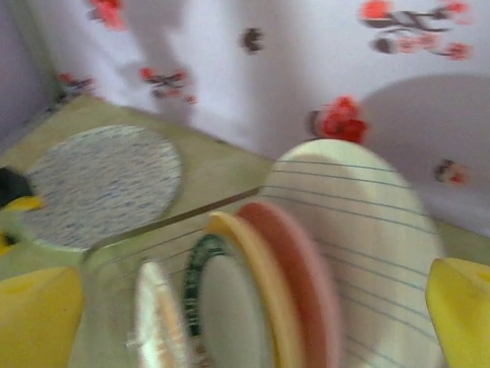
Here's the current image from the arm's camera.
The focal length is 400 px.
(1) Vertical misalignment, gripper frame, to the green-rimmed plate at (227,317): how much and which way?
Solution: 0.265 m down
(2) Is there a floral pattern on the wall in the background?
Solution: Yes, the wall in the background has a floral pattern.
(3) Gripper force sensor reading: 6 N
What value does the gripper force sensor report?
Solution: 6 N
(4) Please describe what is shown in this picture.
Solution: The picture shows several plates of different colours standing in a rack on a surface, with a speckled grey round object behind them, a white wall decorated with red flowers, and yellow gripper fingers at the lower edges.
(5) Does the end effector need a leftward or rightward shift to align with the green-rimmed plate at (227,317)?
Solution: left
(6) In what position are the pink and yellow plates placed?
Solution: Standing on edge
